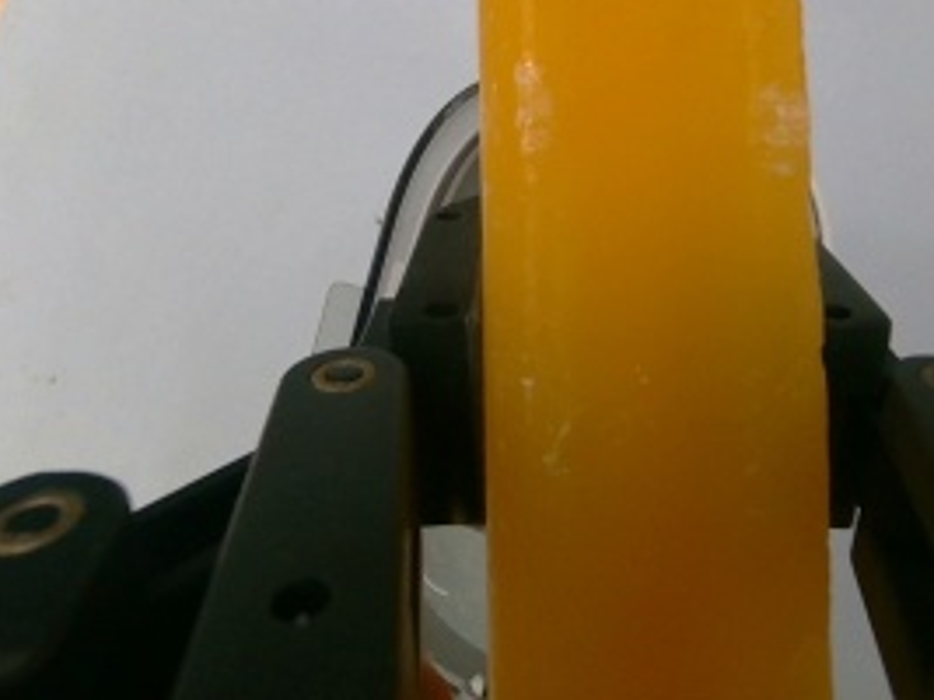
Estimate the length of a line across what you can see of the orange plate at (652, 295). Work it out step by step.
True size ≈ 3.4 cm
Opposite edges: (485, 282), (818, 277)
Size in the image = √((818 - 485)² + (282 - 277)²) = 333 px
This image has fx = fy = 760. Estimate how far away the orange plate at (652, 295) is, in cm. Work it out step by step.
Distance = focal length × true size / size in the image = 760 × 3.4 / 333 = 7.8 cm
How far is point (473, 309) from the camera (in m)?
0.09
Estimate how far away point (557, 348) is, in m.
0.07
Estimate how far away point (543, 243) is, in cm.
7.5
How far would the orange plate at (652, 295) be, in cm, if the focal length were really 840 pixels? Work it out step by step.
Distance = focal length × true size / size in the image = 840 × 3.4 / 333 = 8.6 cm
